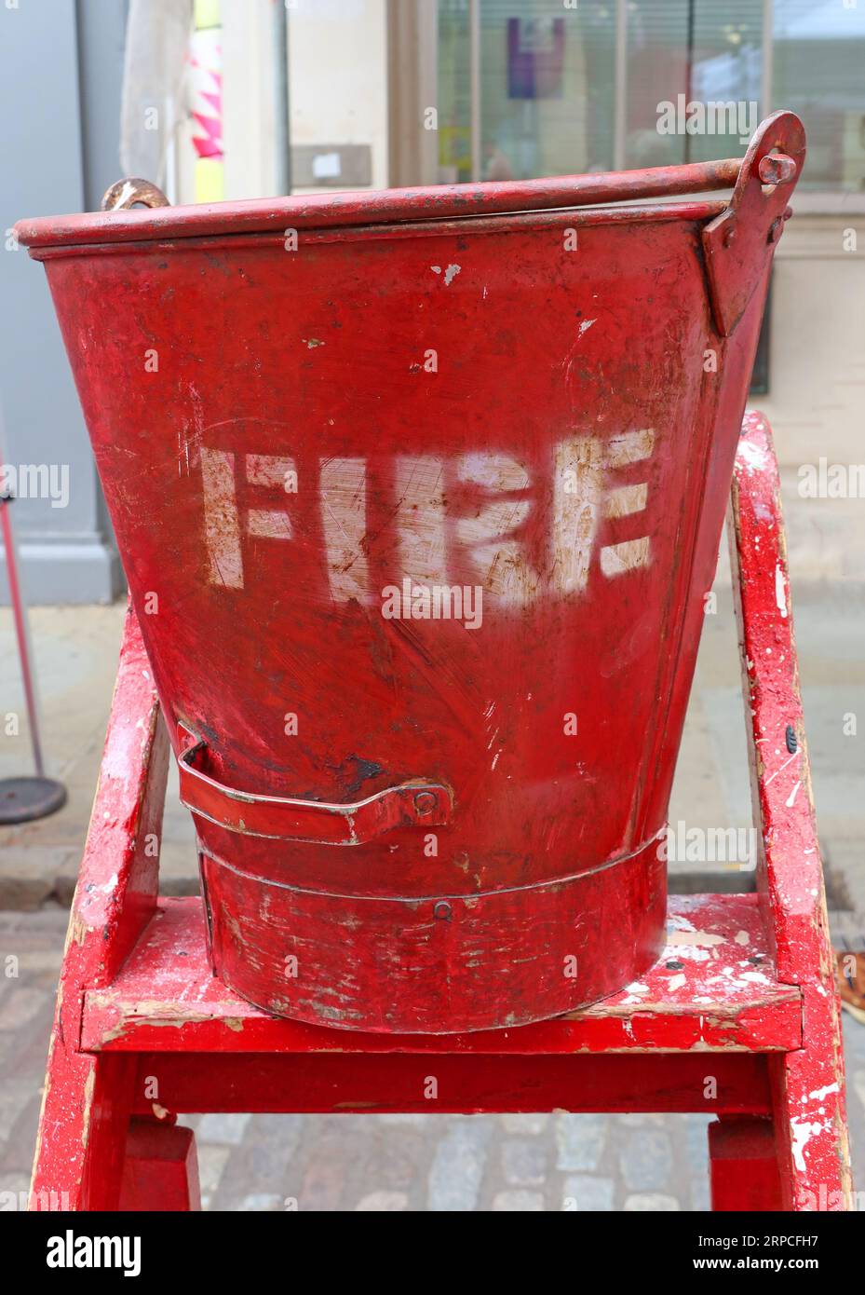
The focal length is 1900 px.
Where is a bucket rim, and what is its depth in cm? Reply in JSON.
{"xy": [371, 205], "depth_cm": 62.8}
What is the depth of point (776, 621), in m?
0.819
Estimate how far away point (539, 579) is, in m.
0.678
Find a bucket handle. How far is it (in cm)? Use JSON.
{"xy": [307, 812], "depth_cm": 70.0}
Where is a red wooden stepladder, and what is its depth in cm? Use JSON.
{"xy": [595, 1056], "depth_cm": 80.9}
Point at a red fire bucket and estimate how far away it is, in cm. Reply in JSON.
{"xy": [425, 560], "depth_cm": 66.8}
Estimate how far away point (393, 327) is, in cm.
64.6
